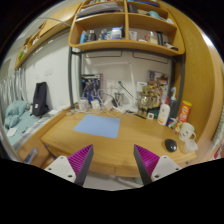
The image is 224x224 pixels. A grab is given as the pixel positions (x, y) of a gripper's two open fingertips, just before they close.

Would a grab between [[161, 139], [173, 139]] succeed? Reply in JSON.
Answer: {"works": false, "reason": "slips"}

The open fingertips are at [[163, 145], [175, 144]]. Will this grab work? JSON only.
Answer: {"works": true}

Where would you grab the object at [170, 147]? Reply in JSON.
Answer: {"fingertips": [[165, 150], [177, 149]]}

